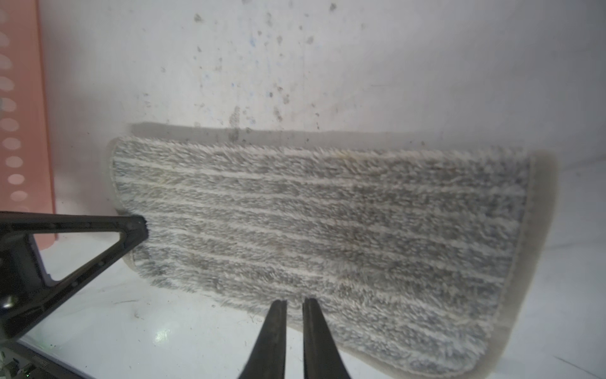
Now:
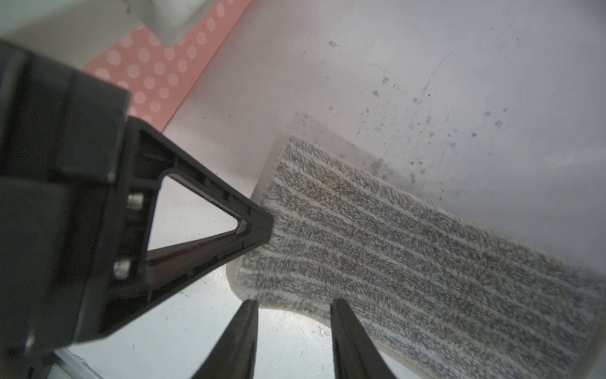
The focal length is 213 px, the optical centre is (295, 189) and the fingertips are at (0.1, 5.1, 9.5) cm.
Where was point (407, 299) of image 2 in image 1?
[294, 267]
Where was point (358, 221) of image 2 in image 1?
[207, 201]
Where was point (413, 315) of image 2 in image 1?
[306, 281]
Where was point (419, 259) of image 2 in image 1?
[290, 219]
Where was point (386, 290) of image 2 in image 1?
[267, 263]
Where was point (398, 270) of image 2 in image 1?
[272, 238]
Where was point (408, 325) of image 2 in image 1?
[300, 295]
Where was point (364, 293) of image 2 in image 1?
[242, 274]
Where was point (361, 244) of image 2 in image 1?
[224, 221]
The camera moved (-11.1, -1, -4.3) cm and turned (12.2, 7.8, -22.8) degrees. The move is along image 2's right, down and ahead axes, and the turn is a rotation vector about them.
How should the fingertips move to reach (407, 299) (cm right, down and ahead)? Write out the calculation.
Match in image 1: (294, 267)
Lens distortion: small
Without the rotation = (294, 267) rotated by (-12.2, -7.8, 22.8) degrees = (220, 311)
Shift in x = 220 - 407 = -187 px
Pixels from centre = 220 - 295 = -75 px
Depth = (focal length * move right - pixels from centre * move ahead) / shift = (213 * (-11.1) - (-75) * (-4.3)) / (-187) = (-2364.3 - 322.5) / (-187) = -2686.8 / (-187) = 14.4 cm
Right of the camera ~ 7.7 cm
Down from the camera ~ 6.9 cm
From the fingertips = (right, down, depth) - fingertips = (7.7, 6.9, 14.4) - (0.1, 5.1, 9.5) = (7.6, 1.8, 4.9) cm
Would the fingertips close on that exact spot? no
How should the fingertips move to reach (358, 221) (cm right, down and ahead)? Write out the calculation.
Match in image 1: (207, 201)
Lens distortion: small
Without the rotation = (207, 201) rotated by (-12.2, -7.8, 22.8) degrees = (163, 204)
Shift in x = 163 - 358 = -195 px
Pixels from centre = 163 - 295 = -132 px
Depth = (focal length * move right - pixels from centre * move ahead) / shift = (213 * (-11.1) - (-132) * (-4.3)) / (-195) = (-2364.3 - 567.6) / (-195) = -2931.9 / (-195) = 15.0 cm
Right of the camera ~ 4.4 cm
Down from the camera ~ 2.1 cm
From the fingertips = (right, down, depth) - fingertips = (4.4, 2.1, 15.0) - (0.1, 5.1, 9.5) = (4.3, -3.0, 5.5) cm
Would the fingertips close on that exact spot? no
